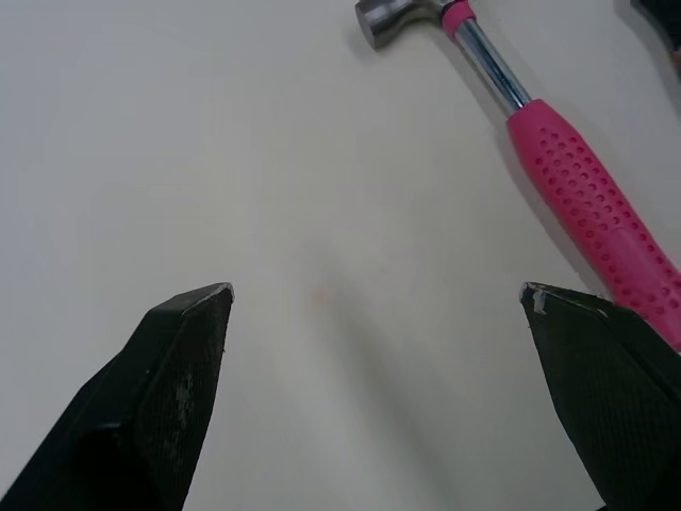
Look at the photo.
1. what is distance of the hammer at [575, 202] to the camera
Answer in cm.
15.0 centimeters.
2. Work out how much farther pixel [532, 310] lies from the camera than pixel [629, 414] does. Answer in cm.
3.1 centimeters.
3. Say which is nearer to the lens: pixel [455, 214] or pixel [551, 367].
Pixel [551, 367].
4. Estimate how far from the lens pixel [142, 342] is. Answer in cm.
6.6 centimeters.
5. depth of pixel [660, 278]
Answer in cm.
14.1 centimeters.
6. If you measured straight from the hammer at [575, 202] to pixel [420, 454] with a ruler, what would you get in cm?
10.7 centimeters.
